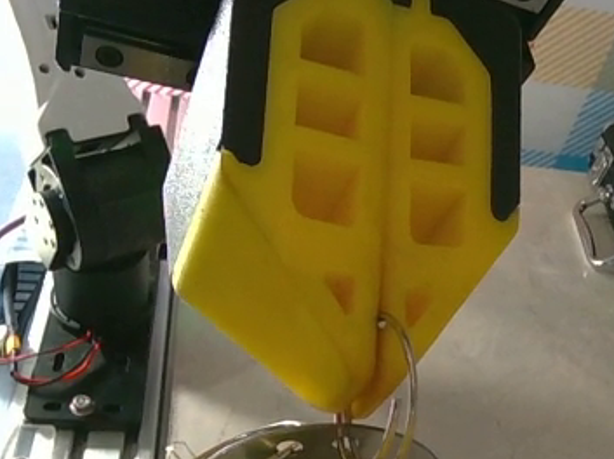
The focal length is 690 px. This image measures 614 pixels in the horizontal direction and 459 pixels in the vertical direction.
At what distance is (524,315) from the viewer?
0.570 meters

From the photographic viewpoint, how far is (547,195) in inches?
28.34

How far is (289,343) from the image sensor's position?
100 millimetres

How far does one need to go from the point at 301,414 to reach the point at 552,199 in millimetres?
411

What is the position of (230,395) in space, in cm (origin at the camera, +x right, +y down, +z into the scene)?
(-5.1, 11.2, 45.7)

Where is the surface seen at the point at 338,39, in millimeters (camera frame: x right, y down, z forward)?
(5, -29, 108)

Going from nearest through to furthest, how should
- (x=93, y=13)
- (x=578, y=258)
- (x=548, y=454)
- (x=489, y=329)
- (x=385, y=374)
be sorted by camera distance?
(x=385, y=374)
(x=93, y=13)
(x=548, y=454)
(x=489, y=329)
(x=578, y=258)

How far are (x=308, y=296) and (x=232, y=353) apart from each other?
0.403 metres

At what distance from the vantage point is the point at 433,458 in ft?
1.450

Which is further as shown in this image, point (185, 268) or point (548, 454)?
point (548, 454)

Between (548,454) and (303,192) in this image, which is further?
(548,454)

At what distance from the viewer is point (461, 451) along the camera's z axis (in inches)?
17.77

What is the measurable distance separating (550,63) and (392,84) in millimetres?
703

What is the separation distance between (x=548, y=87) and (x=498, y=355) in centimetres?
37.1

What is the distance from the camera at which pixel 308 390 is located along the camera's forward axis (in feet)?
0.334

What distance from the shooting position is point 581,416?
0.491m

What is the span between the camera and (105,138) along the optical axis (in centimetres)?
39.9

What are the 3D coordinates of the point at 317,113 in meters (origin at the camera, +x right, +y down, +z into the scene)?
(0.002, -0.017, 0.103)

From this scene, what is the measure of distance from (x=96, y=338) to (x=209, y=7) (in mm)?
363

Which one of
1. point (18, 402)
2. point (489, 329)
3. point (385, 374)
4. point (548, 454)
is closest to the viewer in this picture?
point (385, 374)

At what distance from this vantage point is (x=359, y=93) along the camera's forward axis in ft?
0.341

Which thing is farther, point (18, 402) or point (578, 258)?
point (578, 258)

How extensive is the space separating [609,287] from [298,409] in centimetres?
33.3
